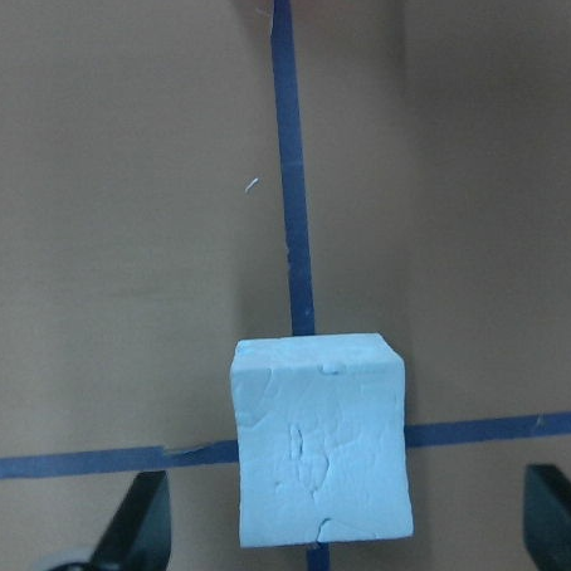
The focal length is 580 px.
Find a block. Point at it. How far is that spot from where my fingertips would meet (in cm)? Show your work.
Where the fingertips would meet: pixel (342, 480), depth ~ 16.0 cm
Block: pixel (317, 400), depth ~ 19.3 cm
Forward = object depth - fingertip depth = 19.3 - 16.0 = 3.3 cm
Right of the fingertips ~ -0.6 cm
Down from the fingertips ~ -1.5 cm
Straight-line distance = sqrt(forward**2 + right**2 + down**2) = sqrt(3.3**2 + (-0.6)**2 + (-1.5)**2) = 3.7 cm
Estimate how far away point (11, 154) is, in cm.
24.4
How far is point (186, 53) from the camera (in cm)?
24.4
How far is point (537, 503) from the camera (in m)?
0.137
